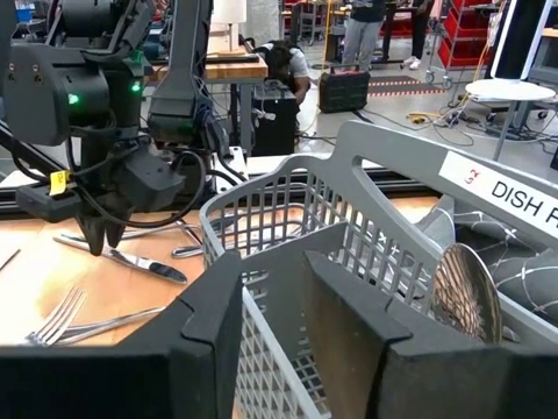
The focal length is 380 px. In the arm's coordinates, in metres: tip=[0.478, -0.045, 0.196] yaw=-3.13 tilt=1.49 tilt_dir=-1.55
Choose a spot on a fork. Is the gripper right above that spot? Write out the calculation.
Fork: at (47, 329)
Going straight down, the gripper lands: below the image
Error right in the image ≈ -0.197 m
Error up in the image ≈ 0.181 m
Image right, in the arm's axes = (cos(yaw), sin(yaw)) = (cos(-3.13), sin(-3.13)) = (-1.000, -0.012)
Image up, in the arm's axes = (-sin(yaw), cos(yaw)) = (0.012, -1.000)
Move = error right × image right + error up × image up = -0.197 × (-1.000, -0.012) + 0.181 × (0.012, -1.000) = (0.199, -0.179) m
Goal = tip + move = (0.478, -0.045) + (0.199, -0.179) = (0.677, -0.224) m
Distance to move = √(0.199² + (-0.179)²) = 0.268 m
Lined up (within 0.02 m)? 0.268 ≥ 0.02, so no
